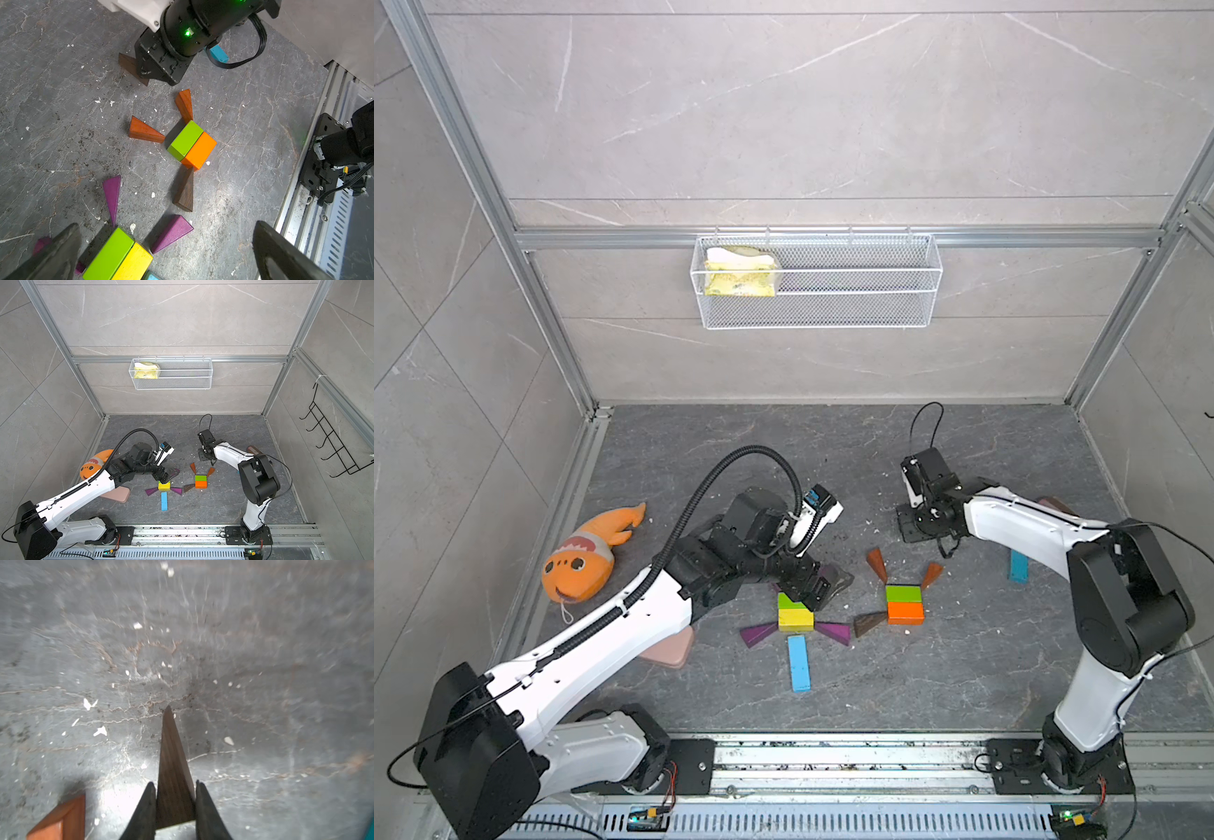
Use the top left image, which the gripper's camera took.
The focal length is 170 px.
Centering the tool tip on the brown wedge at (185, 192) calls for a sideways translation of 1 in to the right.
The fingertips would draw level with the brown wedge at (185, 192) after a forward move of 5 in.
